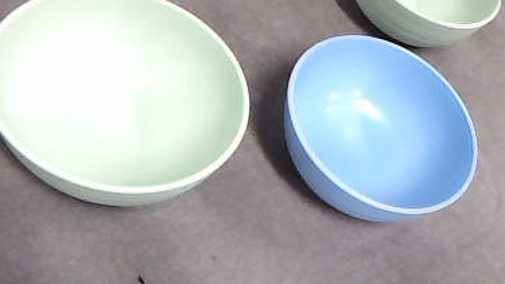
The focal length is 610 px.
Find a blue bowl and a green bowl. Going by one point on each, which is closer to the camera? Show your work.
Blue bowl: at (379, 128), depth ≈ 45.1 cm
Green bowl: at (115, 94), depth ≈ 38.0 cm
Compare the depths: 38.0 < 45.1
Closer to the camera: green bowl
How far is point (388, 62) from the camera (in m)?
0.438
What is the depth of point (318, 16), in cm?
50.2
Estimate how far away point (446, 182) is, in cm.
40.4
